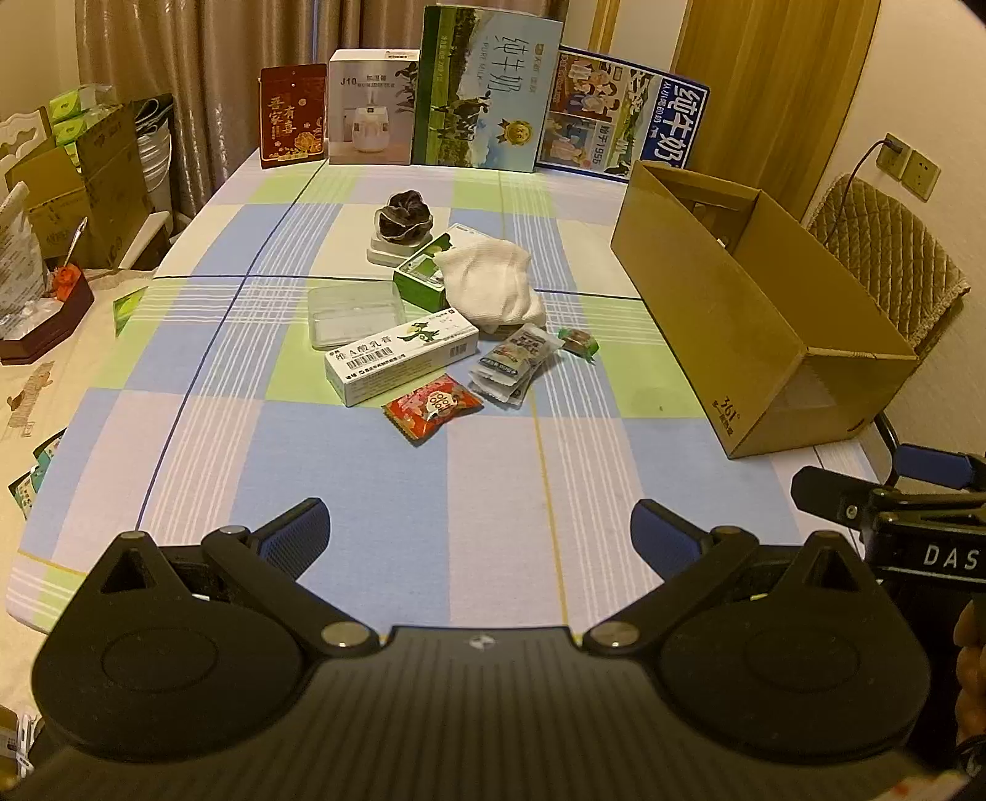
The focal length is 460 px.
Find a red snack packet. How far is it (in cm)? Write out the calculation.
Position in the image: (432, 404)
Edge pixels: (397, 426), (465, 387)
Apparent size = sqrt((465 - 397)**2 + (426 - 387)**2) = 78 px
True size ~ 6.0 cm
Distance = focal length * true size / apparent size = 460 * 6.0 / 78 = 35.4 cm
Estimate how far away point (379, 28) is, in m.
1.116
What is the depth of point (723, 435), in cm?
36.0
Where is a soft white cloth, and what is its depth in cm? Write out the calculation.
Position in the image: (487, 288)
Edge pixels: (477, 242), (499, 325)
Apparent size = sqrt((499 - 477)**2 + (325 - 242)**2) = 86 px
True size ~ 7.8 cm
Distance = focal length * true size / apparent size = 460 * 7.8 / 86 = 41.7 cm
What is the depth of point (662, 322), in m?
0.456
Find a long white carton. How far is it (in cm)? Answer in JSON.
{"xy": [364, 368], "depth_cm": 33.7}
